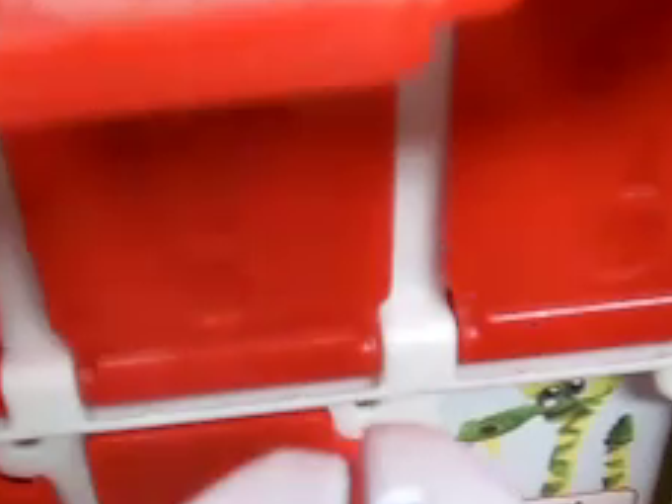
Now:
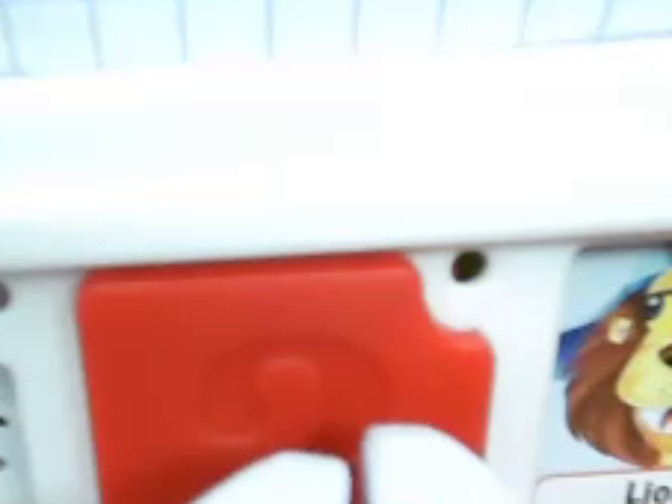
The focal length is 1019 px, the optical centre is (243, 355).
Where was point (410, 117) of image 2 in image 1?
out of view
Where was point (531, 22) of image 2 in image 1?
out of view
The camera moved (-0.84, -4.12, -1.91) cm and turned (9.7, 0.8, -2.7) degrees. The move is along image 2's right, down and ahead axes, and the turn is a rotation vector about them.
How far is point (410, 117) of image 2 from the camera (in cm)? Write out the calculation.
Match in image 1: out of view, so can't triangulate
Estimated depth ≈ 6.0 cm
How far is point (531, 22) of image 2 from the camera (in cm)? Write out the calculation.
Match in image 1: out of view, so can't triangulate
Estimated depth ≈ 5.9 cm
